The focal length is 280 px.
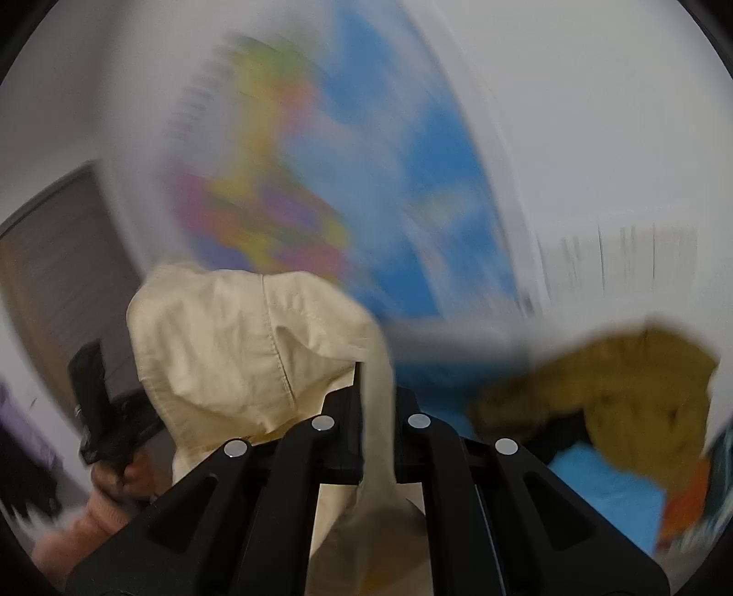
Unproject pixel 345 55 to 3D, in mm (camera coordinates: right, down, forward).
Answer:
(-29, -315, 268)

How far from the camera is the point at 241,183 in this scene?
0.485 m

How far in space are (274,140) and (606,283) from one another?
53.5 centimetres

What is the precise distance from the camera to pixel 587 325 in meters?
0.307

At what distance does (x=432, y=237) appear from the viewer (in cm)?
36.9

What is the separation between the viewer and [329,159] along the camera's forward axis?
0.375 m

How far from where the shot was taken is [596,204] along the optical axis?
0.230m

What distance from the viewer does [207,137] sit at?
1.501ft

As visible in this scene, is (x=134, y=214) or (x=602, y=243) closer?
(x=602, y=243)

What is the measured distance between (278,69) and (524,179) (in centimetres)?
38.7

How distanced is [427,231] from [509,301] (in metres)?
0.151

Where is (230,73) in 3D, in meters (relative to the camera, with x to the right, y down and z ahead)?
(-0.251, -0.405, 0.346)

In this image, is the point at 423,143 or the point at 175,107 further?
the point at 175,107

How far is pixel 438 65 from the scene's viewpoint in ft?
0.769

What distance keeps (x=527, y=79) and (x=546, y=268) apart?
233 mm

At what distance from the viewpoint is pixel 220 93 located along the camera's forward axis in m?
0.381

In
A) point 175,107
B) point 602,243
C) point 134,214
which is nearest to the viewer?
point 602,243
